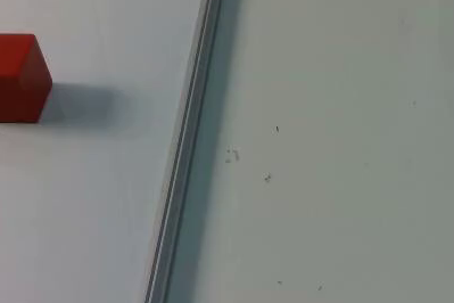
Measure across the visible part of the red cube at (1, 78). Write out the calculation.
Physical span: about 6.6 cm
Endpoints: (1, 34), (1, 122)
Span in pixels = 122 - 34 = 88 px
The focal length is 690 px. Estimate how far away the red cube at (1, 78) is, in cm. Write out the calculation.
Distance = focal length * physical span / span in pixels = 690 * 6.6 / 88 = 51.8 cm
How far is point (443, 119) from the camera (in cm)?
54.6
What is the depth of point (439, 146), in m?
0.527
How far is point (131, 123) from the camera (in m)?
0.545
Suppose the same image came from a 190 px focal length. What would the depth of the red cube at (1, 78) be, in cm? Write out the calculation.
Distance = focal length * physical span / span in pixels = 190 * 6.6 / 88 = 14.2 cm
